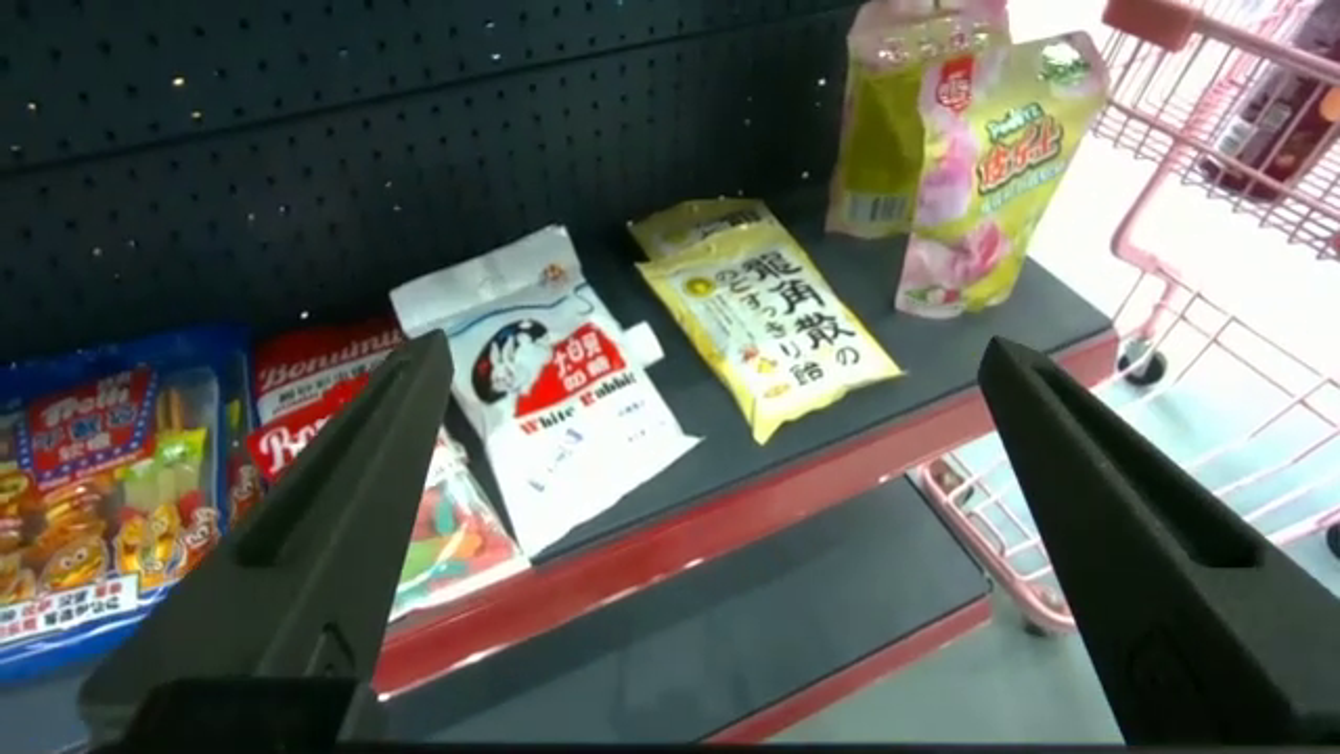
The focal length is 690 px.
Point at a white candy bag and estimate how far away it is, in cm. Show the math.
Pixel: (566, 409)
Endpoints: (469, 420), (634, 329)
Size in the image = √((634 - 469)² + (420 - 329)²) = 188 px
True size ≈ 13.7 cm
Distance = focal length · true size / size in the image = 690 · 13.7 / 188 = 50.3 cm
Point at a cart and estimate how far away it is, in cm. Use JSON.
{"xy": [1194, 53], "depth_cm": 48.8}
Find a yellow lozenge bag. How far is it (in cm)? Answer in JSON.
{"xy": [779, 336], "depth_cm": 51.6}
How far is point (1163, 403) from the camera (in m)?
1.227
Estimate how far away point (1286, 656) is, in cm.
6.8
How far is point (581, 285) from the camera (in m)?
0.519
